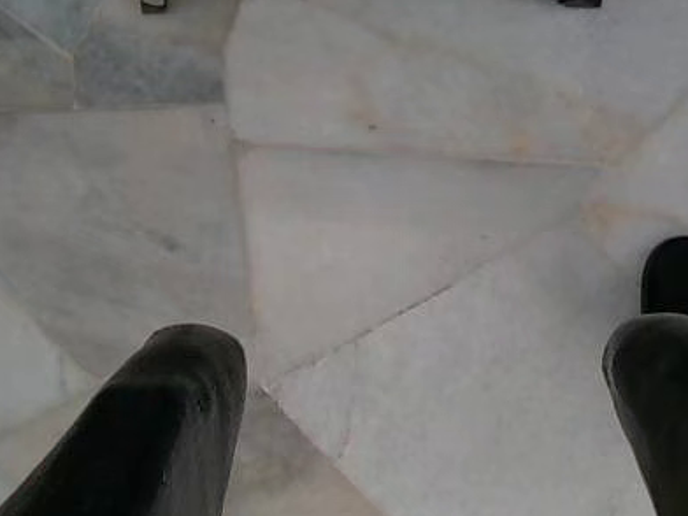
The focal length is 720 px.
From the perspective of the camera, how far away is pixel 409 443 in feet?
2.15

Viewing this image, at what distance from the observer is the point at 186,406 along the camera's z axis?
0.250ft

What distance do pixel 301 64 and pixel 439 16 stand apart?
5.24 inches

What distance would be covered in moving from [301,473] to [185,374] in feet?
2.08

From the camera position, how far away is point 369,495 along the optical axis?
0.67 metres

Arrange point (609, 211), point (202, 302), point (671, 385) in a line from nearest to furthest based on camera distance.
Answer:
point (671, 385)
point (609, 211)
point (202, 302)

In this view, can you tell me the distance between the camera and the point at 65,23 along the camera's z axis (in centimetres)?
75.1

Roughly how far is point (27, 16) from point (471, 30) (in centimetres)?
45.3

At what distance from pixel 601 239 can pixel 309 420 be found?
316mm

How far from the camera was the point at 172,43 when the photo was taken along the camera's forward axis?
716 mm

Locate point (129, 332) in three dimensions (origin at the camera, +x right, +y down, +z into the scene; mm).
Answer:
(-217, 77, 737)

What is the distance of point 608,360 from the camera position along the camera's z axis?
0.10m

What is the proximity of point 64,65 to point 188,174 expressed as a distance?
6.93 inches

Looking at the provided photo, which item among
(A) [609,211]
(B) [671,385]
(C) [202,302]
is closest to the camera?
(B) [671,385]

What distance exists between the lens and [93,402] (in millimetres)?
78

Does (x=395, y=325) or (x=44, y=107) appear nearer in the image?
(x=395, y=325)

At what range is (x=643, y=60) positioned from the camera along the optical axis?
1.957 ft

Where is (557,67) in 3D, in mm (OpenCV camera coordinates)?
(183, -162, 614)

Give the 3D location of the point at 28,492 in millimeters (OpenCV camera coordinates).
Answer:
(-28, 21, 65)

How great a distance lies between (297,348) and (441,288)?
0.493 ft

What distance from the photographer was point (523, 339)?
624 mm

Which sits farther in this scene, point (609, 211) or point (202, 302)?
point (202, 302)
